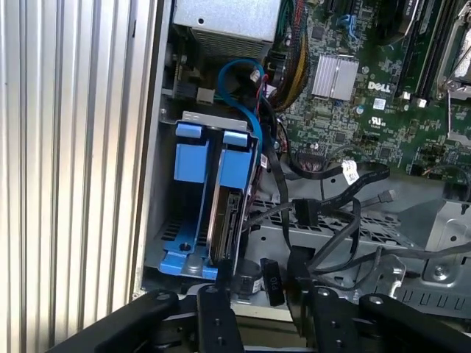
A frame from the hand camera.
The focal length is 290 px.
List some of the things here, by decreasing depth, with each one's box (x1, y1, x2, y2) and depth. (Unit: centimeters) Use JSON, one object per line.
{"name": "black cable", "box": [287, 140, 389, 180], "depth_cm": 33.8}
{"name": "corrugated metal panel", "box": [0, 0, 157, 353], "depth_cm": 33.3}
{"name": "green motherboard", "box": [283, 1, 471, 176], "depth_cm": 33.1}
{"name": "silver heatsink", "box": [312, 55, 359, 101], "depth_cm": 31.3}
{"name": "black cable", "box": [313, 228, 360, 274], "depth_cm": 27.9}
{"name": "black cable", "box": [306, 198, 361, 271], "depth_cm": 27.7}
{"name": "black cable", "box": [261, 95, 277, 140], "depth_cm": 25.4}
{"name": "blue cable", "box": [217, 59, 265, 163], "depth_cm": 25.1}
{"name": "black cable", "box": [344, 242, 471, 270], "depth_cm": 24.3}
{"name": "black cable", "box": [311, 246, 383, 291], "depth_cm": 23.9}
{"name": "black cable", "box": [262, 126, 291, 249], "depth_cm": 23.8}
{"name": "black cable", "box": [243, 202, 294, 231], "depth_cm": 22.6}

